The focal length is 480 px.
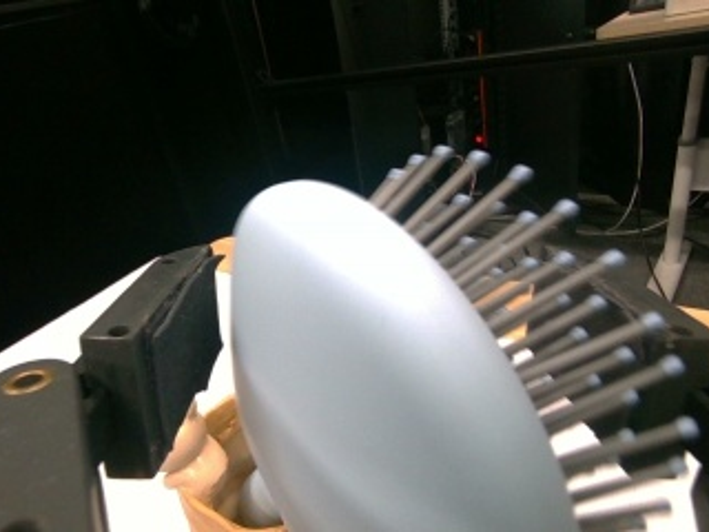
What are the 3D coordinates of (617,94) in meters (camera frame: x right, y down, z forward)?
(0.743, -0.487, 1.386)

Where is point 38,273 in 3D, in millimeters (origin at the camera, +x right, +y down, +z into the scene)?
(-706, 17, 1044)

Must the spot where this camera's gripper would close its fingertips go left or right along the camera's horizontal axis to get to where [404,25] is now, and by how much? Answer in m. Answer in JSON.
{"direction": "right", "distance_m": 0.145}

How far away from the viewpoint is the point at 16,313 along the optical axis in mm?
1023

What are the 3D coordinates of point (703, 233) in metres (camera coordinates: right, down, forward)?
(1.169, -0.108, 1.650)

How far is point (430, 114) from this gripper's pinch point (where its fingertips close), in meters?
1.764

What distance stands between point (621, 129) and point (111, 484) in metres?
1.559

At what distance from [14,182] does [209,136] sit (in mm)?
500

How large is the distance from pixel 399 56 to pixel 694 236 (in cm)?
114.4

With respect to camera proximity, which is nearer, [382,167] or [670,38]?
[670,38]

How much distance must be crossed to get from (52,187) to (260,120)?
575 mm

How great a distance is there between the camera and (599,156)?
1502mm

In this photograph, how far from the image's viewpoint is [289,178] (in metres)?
1.485

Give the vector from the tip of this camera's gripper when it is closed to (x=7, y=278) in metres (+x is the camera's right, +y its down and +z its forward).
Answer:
(-0.747, 0.020, 0.884)

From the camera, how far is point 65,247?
107.8 cm

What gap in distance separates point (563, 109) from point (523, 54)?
578 millimetres

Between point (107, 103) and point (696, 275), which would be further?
point (696, 275)

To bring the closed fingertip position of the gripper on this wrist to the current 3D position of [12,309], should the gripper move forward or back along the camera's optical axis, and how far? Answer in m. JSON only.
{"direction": "forward", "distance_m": 0.902}

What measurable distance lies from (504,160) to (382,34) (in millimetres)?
696

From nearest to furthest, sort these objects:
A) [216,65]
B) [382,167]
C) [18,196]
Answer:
[18,196], [216,65], [382,167]

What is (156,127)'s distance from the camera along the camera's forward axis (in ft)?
3.947

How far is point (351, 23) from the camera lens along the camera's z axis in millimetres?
1368

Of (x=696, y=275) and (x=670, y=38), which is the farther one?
(x=696, y=275)

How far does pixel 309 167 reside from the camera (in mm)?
1498

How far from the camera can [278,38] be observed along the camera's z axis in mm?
1312

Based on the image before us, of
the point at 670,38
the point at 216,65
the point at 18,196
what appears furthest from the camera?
the point at 216,65

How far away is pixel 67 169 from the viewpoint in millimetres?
1053
